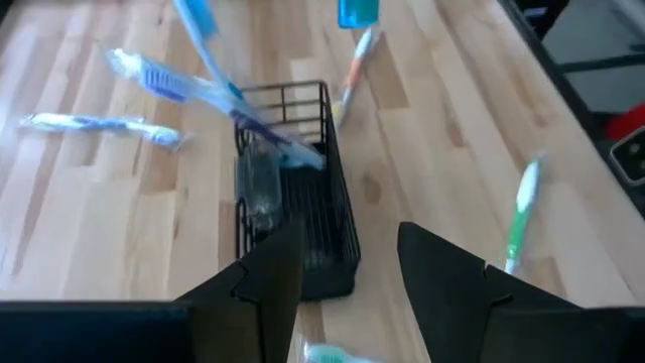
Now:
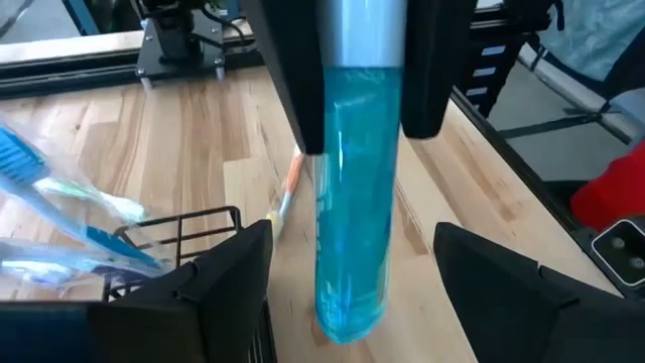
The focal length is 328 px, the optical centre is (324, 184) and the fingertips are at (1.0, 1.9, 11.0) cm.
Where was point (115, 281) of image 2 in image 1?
[241, 123]
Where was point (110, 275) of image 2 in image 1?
[238, 118]
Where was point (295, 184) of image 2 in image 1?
[355, 81]
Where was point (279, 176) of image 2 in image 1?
[341, 75]
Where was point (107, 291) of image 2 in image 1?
[237, 127]
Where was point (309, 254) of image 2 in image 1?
[365, 140]
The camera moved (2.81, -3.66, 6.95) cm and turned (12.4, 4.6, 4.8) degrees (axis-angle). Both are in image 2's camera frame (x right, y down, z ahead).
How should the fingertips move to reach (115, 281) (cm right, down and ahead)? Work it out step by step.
Same point in image 1: (241, 123)
Lens distortion: small
Corrected for the turn = (241, 123) rotated by (-12.4, -4.6, -4.8) degrees = (212, 202)
Shift in x = 212 - 115 = 97 px
Pixels from centre = 212 - 324 = -112 px
Depth = (focal length * move right - pixels from centre * move ahead) / shift = (328 * 2.81 - (-112) * 6.95) / 97 = (921.68 - (-778.4)) / 97 = 1700.08 / 97 = 17.5 cm
Right of the camera ≈ -11.3 cm
Down from the camera ≈ 5.3 cm
Offset = (right, down, depth) - fingertips = (-11.3, 5.3, 17.5) - (1.0, 1.9, 11.0) = (-12.3, 3.4, 6.5) cm
Between the fingers? no
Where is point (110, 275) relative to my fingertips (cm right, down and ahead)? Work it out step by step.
Same point in image 1: (238, 118)
Lens distortion: small
Corrected for the turn = (238, 118) rotated by (-12.4, -4.6, -4.8) degrees = (209, 198)
Shift in x = 209 - 110 = 99 px
Pixels from centre = 209 - 324 = -115 px
Depth = (focal length * move right - pixels from centre * move ahead) / shift = (328 * 2.81 - (-115) * 6.95) / 99 = (921.68 - (-799.25)) / 99 = 1720.93 / 99 = 17.4 cm
Right of the camera ≈ -11.5 cm
Down from the camera ≈ 4.9 cm
Offset = (right, down, depth) - fingertips = (-11.5, 4.9, 17.4) - (1.0, 1.9, 11.0) = (-12.5, 3.0, 6.4) cm
Between the fingers? no
